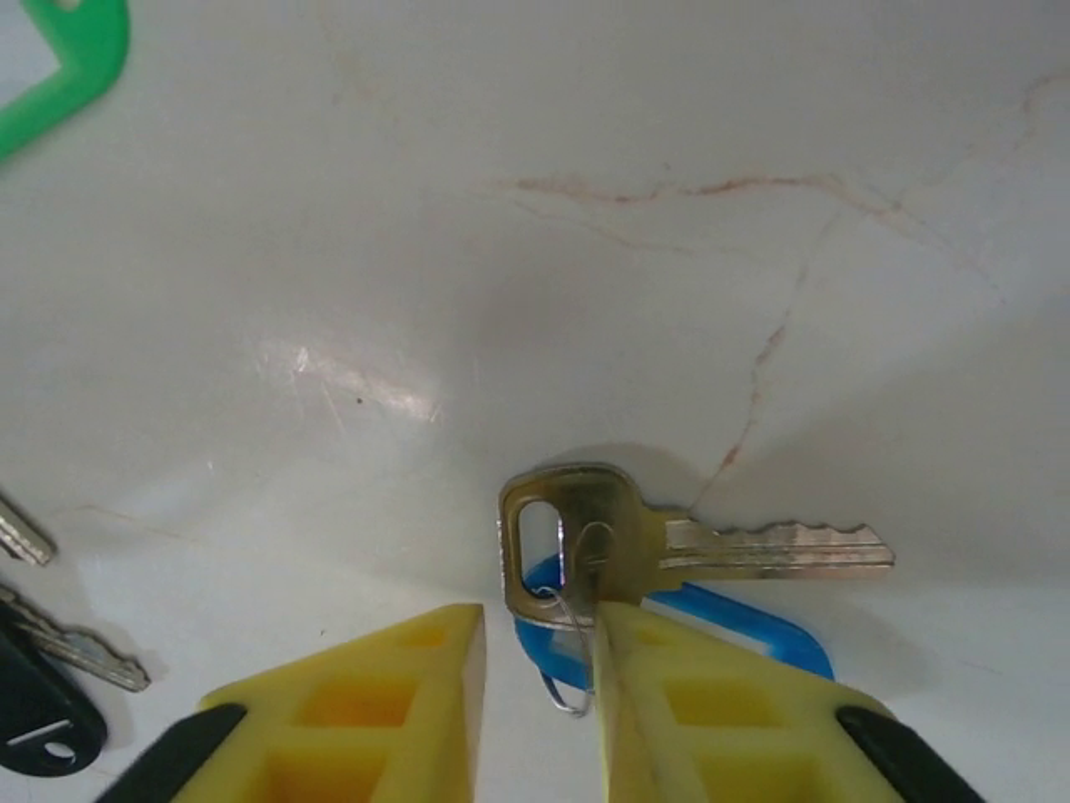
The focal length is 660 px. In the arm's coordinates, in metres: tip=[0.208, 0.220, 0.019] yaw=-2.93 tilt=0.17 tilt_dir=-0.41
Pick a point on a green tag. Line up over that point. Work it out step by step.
Green tag: pixel (61, 51)
Spot straight below the gripper: (545, 612)
Offset right in the image ~ -0.059 m
Offset up in the image ~ 0.076 m
Image right, in the arm's axes = (cos(yaw), sin(yaw)) = (cos(-2.93), sin(-2.93)) = (-0.978, -0.210)
Image up, in the arm's axes = (-sin(yaw), cos(yaw)) = (0.210, -0.978)
Move = offset right * image right + offset up * image up = -0.059 * (-0.978, -0.210) + 0.076 * (0.210, -0.978) = (0.074, -0.062) m
New position = tip + move = (0.208, 0.220) + (0.074, -0.062) = (0.282, 0.158) m
Length of the move = sqrt(0.074**2 + (-0.062)**2) = 0.097 m
Lined up already (within 0.02 m)? 0.097 >= 0.02, so no
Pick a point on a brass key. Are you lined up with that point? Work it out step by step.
Brass key: pixel (669, 544)
Spot straight below the gripper: (545, 612)
Offset right in the image ~ 0.018 m
Offset up in the image ~ 0.012 m
Image right, in the arm's axes = (cos(yaw), sin(yaw)) = (cos(-2.93), sin(-2.93)) = (-0.978, -0.210)
Image up, in the arm's axes = (-sin(yaw), cos(yaw)) = (0.210, -0.978)
Move = offset right * image right + offset up * image up = 0.018 * (-0.978, -0.210) + 0.012 * (0.210, -0.978) = (-0.015, -0.016) m
New position = tip + move = (0.208, 0.220) + (-0.015, -0.016) = (0.193, 0.204) m
Length of the move = sqrt((-0.015)**2 + (-0.016)**2) = 0.022 m
Lined up (within 0.02 m)? 0.022 >= 0.02, so no
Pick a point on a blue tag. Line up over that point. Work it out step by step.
Blue tag: pixel (744, 623)
Spot straight below the gripper: (545, 612)
Offset right in the image ~ 0.030 m
Offset up in the image ~ 0.000 m
Image right, in the arm's axes = (cos(yaw), sin(yaw)) = (cos(-2.93), sin(-2.93)) = (-0.978, -0.210)
Image up, in the arm's axes = (-sin(yaw), cos(yaw)) = (0.210, -0.978)
Move = offset right * image right + offset up * image up = 0.030 * (-0.978, -0.210) + 0.000 * (0.210, -0.978) = (-0.029, -0.006) m
New position = tip + move = (0.208, 0.220) + (-0.029, -0.006) = (0.179, 0.214) m
Length of the move = sqrt((-0.029)**2 + (-0.006)**2) = 0.030 m
Lined up already (within 0.02 m)? 0.030 >= 0.02, so no
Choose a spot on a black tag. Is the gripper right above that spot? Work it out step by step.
Black tag: pixel (32, 725)
Spot straight below the gripper: (545, 612)
Offset right in the image ~ -0.098 m
Offset up in the image ~ -0.038 m
Image right, in the arm's axes = (cos(yaw), sin(yaw)) = (cos(-2.93), sin(-2.93)) = (-0.978, -0.210)
Image up, in the arm's axes = (-sin(yaw), cos(yaw)) = (0.210, -0.978)
Move = offset right * image right + offset up * image up = -0.098 * (-0.978, -0.210) + (-0.038) * (0.210, -0.978) = (0.088, 0.058) m
New position = tip + move = (0.208, 0.220) + (0.088, 0.058) = (0.296, 0.278) m
Length of the move = sqrt(0.088**2 + 0.058**2) = 0.105 m
Lined up (within 0.02 m)? 0.105 >= 0.02, so no
